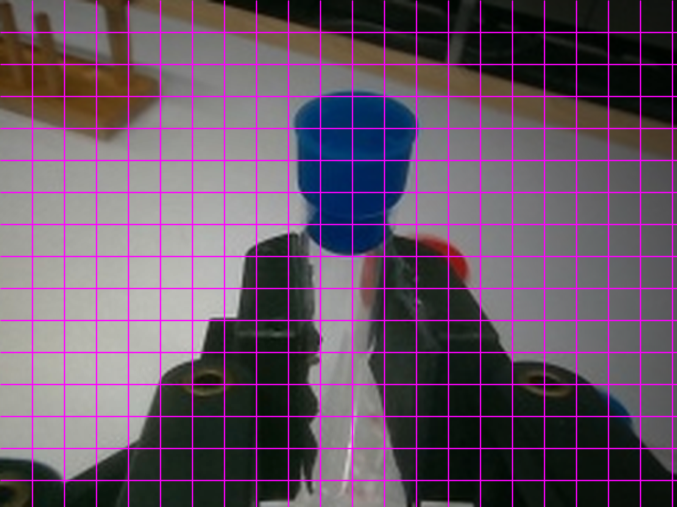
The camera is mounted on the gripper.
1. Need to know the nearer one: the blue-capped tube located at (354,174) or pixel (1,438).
The blue-capped tube located at (354,174).
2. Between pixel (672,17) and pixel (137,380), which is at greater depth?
Pixel (672,17).
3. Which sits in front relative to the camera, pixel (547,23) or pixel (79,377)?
Pixel (79,377).
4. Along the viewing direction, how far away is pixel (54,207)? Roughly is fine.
33 centimeters.
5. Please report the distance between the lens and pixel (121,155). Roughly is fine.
38 centimeters.
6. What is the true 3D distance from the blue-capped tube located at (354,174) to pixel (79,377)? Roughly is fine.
23 centimeters.
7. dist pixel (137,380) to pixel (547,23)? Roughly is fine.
212 centimeters.
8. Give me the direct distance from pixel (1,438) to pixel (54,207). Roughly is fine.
15 centimeters.
